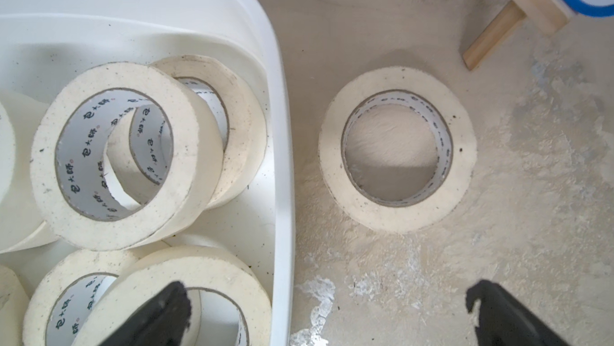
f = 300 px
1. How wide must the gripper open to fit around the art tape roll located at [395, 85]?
I'd put it at 113 millimetres.
